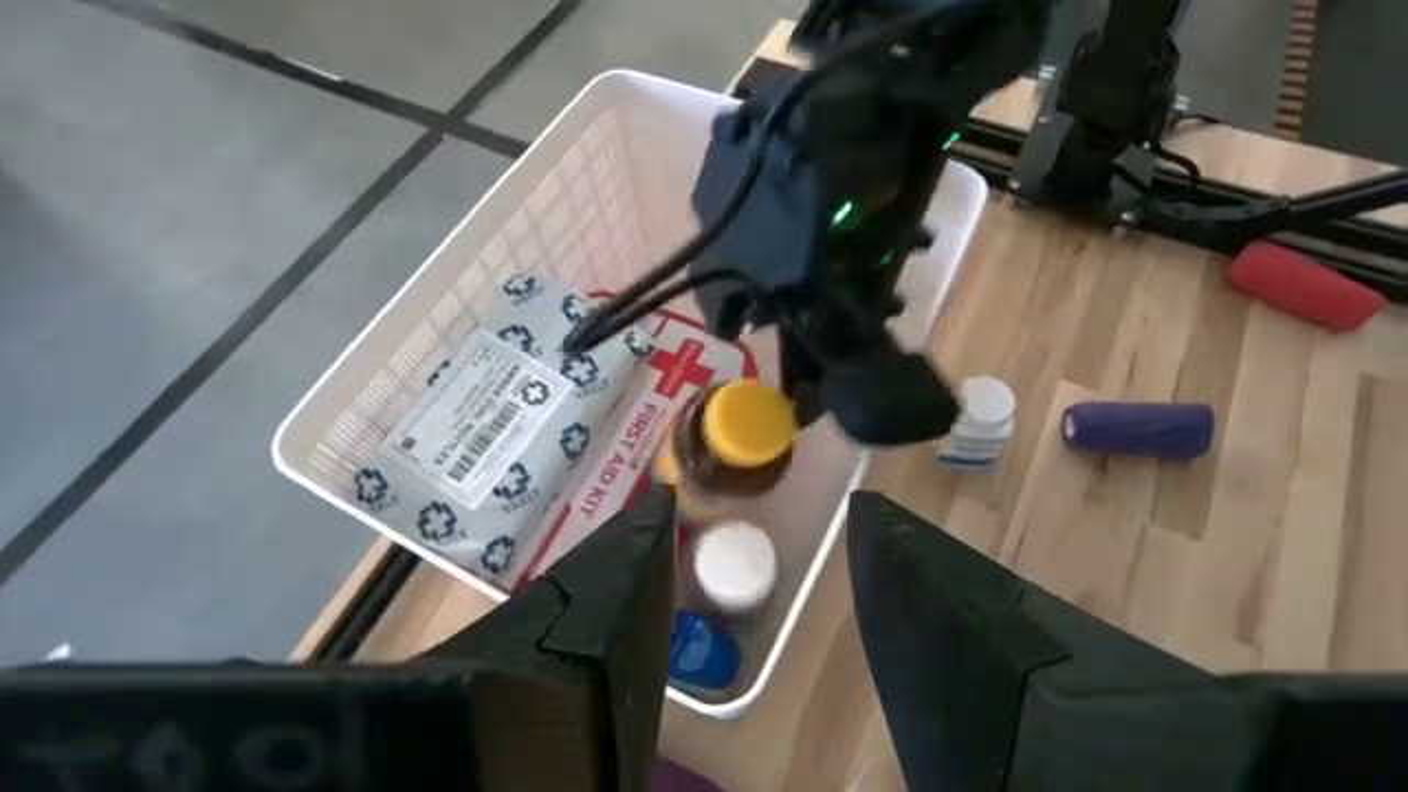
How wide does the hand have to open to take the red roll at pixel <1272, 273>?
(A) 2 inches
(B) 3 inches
A
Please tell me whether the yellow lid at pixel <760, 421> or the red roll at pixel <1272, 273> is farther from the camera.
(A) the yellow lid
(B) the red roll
B
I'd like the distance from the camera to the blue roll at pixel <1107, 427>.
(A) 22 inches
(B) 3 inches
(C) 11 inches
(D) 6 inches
A
